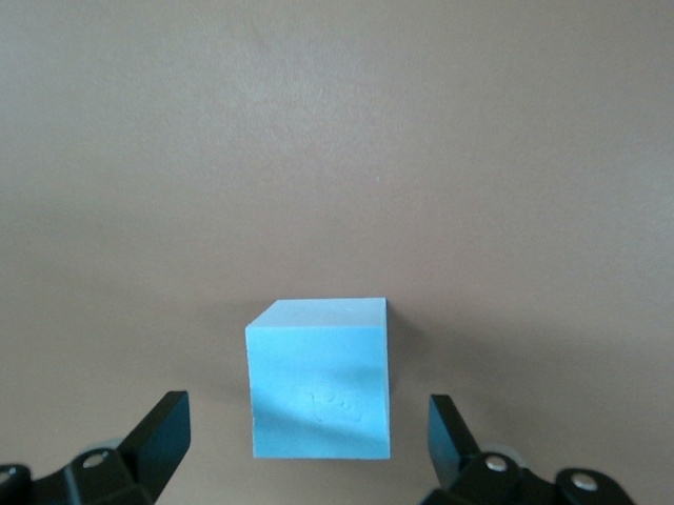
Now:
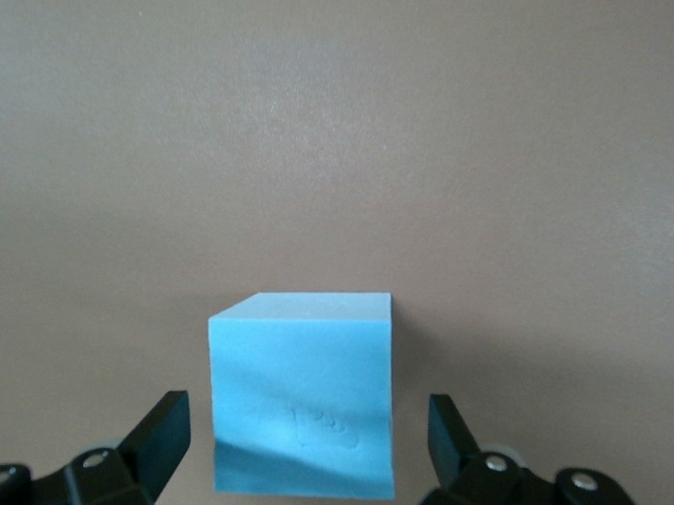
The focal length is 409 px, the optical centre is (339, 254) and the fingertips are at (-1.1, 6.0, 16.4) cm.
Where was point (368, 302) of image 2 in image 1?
[367, 307]
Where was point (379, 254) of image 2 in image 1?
[377, 259]
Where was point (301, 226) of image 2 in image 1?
[309, 235]
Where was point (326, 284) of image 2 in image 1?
[333, 287]
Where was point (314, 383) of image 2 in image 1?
[327, 374]
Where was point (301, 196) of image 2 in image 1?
[307, 204]
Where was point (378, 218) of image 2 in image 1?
[377, 224]
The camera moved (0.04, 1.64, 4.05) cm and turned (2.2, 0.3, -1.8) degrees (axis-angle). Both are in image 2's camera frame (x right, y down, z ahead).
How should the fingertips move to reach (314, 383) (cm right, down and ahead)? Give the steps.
In image 1: (327, 374)
Lens distortion: small
With the camera's turn undone = (327, 374) rotated by (-2.2, -0.3, 1.8) degrees = (321, 391)
Shift in y = 391 - 383 = 8 px, too small to triangulate
Depth by eye ≈ 12.3 cm
Right of the camera = (x - centre x) · depth / focal length = (314 - 339) · 12.3 / 409 = -0.8 cm
Down from the camera = (y - centre y) · depth / focal length = (383 - 254) · 12.3 / 409 = 3.9 cm
From the fingertips = (right, down, depth) - fingertips = (-0.8, 3.9, 12.3) - (-1.1, 6.0, 16.4) = (0.3, -2.1, -4.1) cm
If I closed now, would that point be between the fingertips? no
